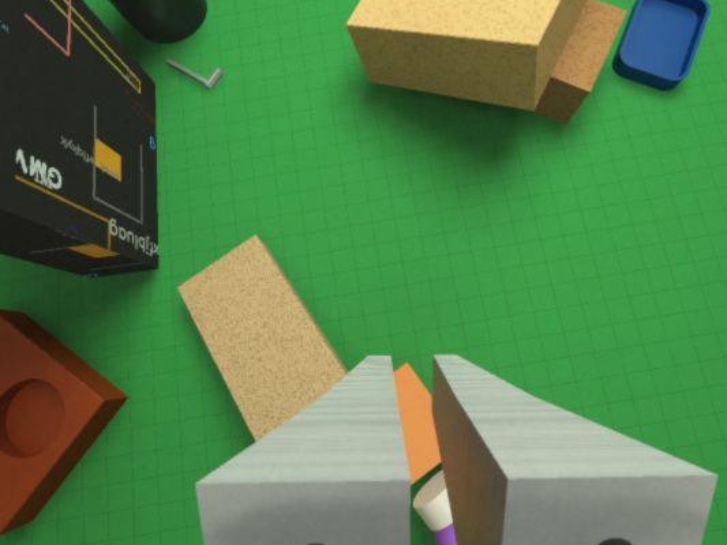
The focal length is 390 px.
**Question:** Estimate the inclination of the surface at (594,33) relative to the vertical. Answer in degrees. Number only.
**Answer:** 90

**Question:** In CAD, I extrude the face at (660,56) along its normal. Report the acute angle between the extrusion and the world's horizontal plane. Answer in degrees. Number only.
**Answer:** 90

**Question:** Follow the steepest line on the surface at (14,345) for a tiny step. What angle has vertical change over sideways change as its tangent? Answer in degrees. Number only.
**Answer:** 0

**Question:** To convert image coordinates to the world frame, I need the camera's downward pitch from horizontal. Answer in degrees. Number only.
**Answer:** 77

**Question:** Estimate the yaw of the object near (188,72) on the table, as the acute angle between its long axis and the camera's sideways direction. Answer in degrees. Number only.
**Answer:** 32

